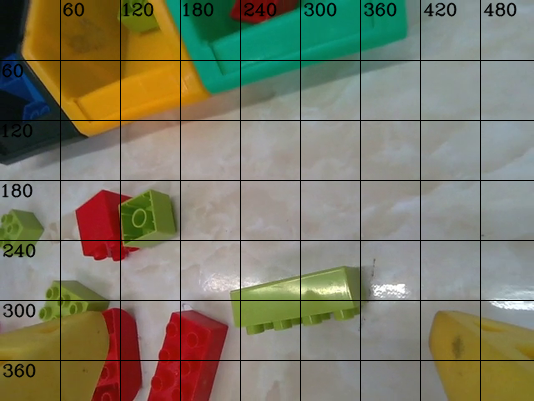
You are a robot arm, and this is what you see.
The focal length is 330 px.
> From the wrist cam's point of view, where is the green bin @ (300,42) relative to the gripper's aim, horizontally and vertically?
Right: 1.8 centimeters / up: 7.4 centimeters.
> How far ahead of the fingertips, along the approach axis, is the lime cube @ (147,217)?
13.0 centimeters.
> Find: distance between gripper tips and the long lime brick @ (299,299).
6.7 centimeters.
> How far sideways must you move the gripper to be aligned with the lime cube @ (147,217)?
Left: 8.2 centimeters.
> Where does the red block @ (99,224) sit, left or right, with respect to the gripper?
Left.
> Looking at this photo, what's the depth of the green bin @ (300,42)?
18.0 centimeters.
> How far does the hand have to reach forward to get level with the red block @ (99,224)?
13.3 centimeters.
